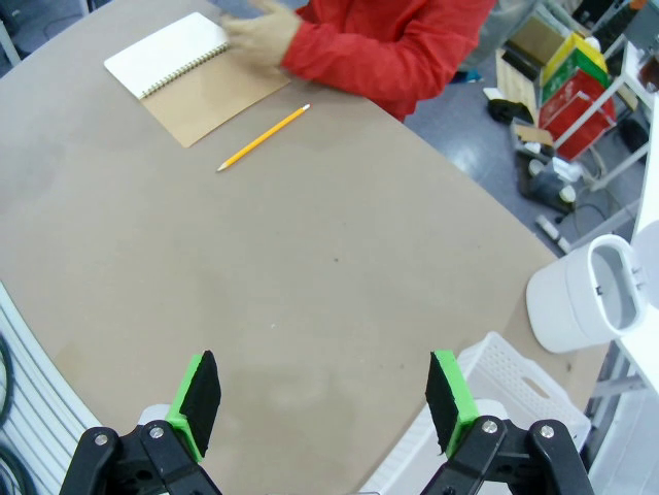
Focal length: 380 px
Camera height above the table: 43 cm.
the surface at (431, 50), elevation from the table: 10 cm.
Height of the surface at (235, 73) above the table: 0 cm.
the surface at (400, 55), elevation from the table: 8 cm.
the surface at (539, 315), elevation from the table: 3 cm.
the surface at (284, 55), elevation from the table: 7 cm.
